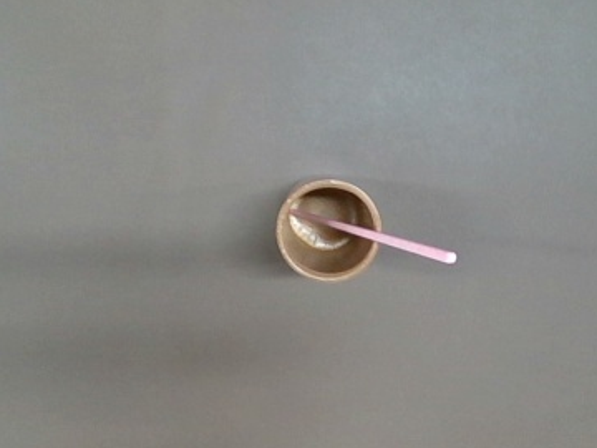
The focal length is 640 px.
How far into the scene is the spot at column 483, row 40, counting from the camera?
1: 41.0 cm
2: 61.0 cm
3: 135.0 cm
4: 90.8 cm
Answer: 2
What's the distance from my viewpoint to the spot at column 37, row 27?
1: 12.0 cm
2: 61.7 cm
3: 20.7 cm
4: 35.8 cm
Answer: 2
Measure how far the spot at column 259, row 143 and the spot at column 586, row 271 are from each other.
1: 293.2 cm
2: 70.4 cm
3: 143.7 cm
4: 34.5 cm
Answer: 4
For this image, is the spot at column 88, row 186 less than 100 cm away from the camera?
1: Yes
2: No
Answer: 1
